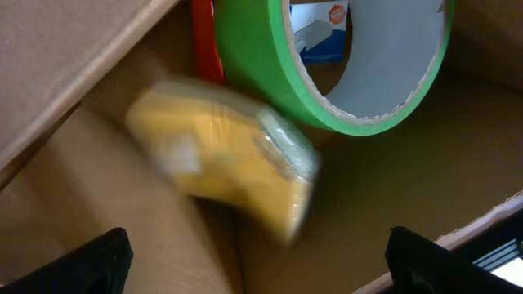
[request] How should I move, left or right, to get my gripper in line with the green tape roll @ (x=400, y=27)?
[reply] right
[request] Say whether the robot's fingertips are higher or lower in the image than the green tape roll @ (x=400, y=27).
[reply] lower
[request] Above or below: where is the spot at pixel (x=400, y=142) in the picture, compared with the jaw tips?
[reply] above
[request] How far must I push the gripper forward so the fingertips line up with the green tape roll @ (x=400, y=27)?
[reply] 6.5 cm
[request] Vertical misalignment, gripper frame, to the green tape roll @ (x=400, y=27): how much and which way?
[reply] up: 6.9 cm
